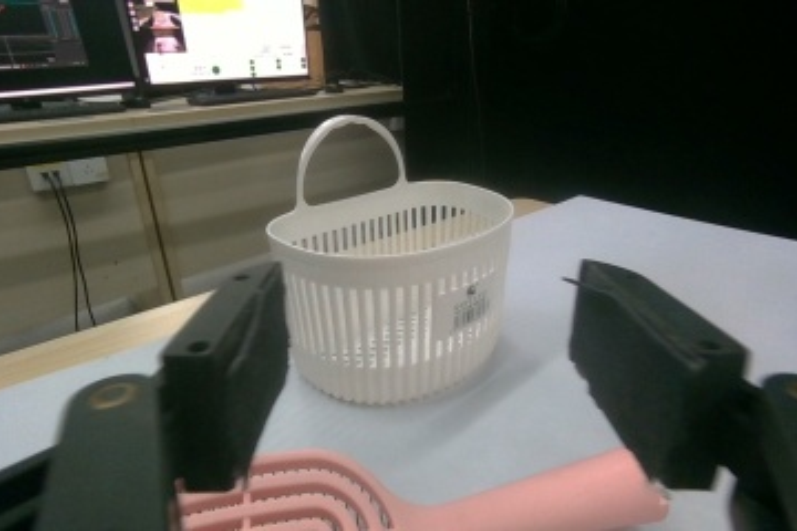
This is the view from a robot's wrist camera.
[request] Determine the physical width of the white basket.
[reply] 15.8 centimetres
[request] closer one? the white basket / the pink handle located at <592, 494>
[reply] the pink handle
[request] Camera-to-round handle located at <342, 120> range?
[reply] 31.4 centimetres
